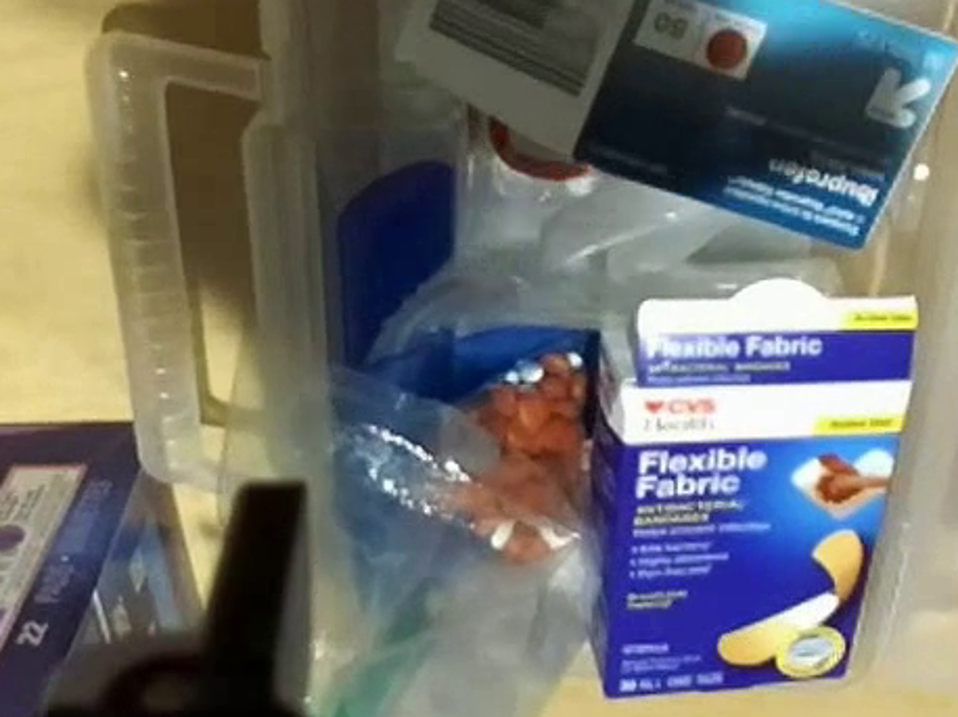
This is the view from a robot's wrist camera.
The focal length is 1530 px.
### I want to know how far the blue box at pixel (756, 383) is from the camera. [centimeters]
The depth is 38.4 centimeters.

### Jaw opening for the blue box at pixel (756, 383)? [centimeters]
7.9 centimeters wide.

